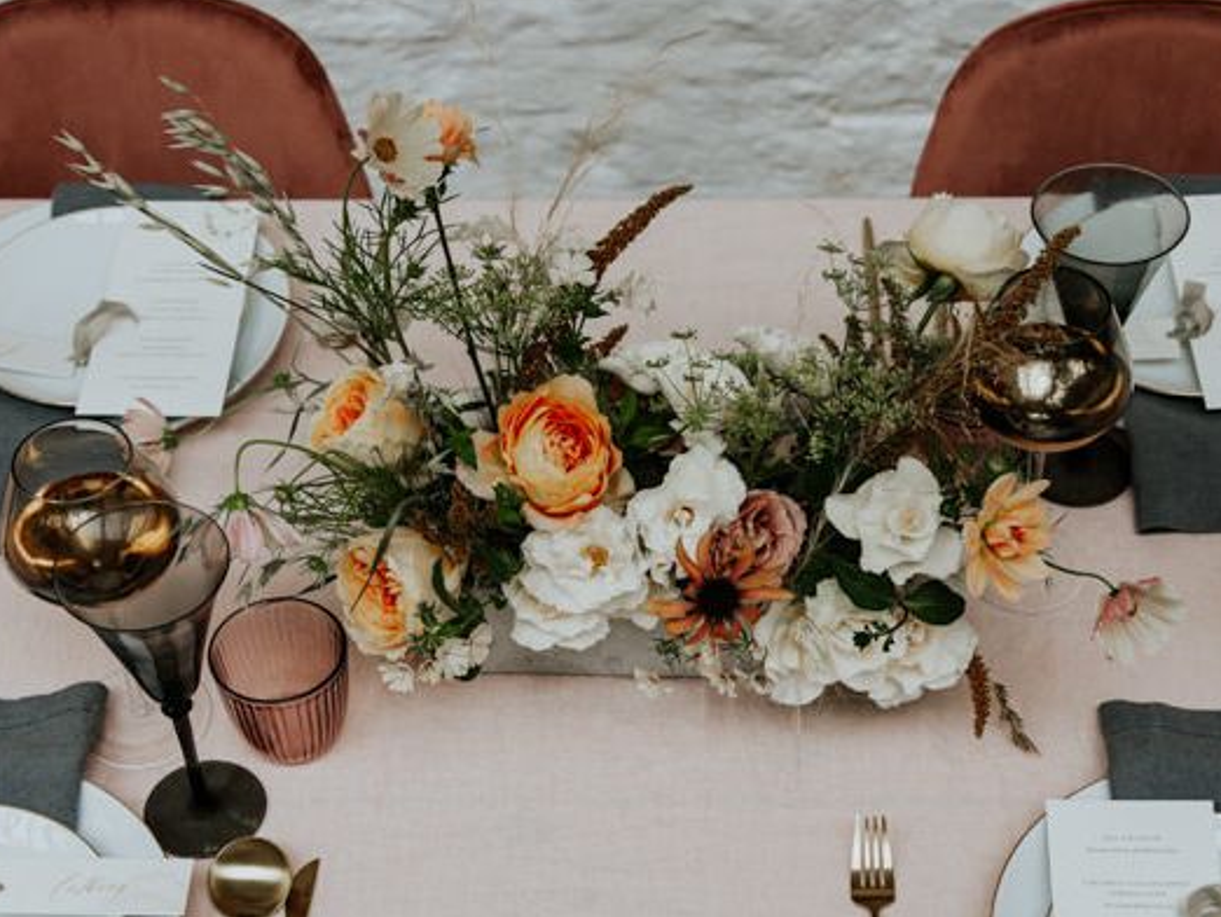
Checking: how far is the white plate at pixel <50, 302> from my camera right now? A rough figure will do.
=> Close to 73in.
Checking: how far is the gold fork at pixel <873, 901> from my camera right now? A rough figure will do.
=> Close to 61in.
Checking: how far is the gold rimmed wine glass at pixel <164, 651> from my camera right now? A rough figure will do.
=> Close to 59in.
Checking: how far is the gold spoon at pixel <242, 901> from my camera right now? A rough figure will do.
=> Close to 61in.
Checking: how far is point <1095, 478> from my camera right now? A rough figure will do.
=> Close to 69in.
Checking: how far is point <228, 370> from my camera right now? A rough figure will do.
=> Close to 71in.
